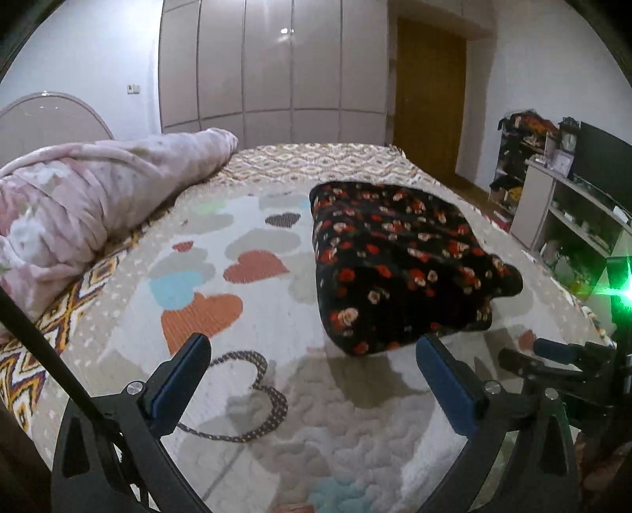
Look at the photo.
The camera is separated from the spot at column 373, row 422 by 179 mm.
The z-distance from the camera to the quilted bedspread seen at column 245, row 221 is 503 mm.
Between the wooden door seen at column 431, row 95 and the tall wardrobe seen at column 273, row 59, the one that comes first in depth is the tall wardrobe.
Out of the spot at column 328, row 388 and the spot at column 204, row 70, the one further from the camera is the spot at column 204, row 70.
The z-distance from the camera to the spot at column 420, row 442 is 156 mm.
